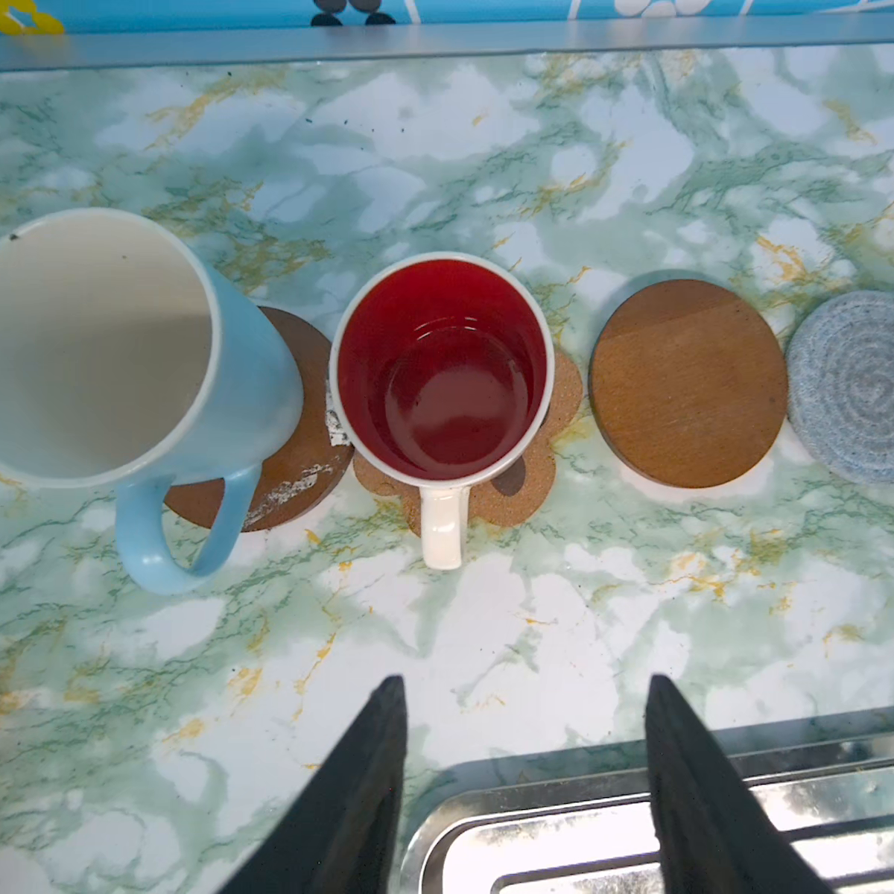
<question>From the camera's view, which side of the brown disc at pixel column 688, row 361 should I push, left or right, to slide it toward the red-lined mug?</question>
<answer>right</answer>
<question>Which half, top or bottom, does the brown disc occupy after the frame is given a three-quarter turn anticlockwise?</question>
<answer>bottom</answer>
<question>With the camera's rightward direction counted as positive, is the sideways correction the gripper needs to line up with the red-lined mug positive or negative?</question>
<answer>negative</answer>
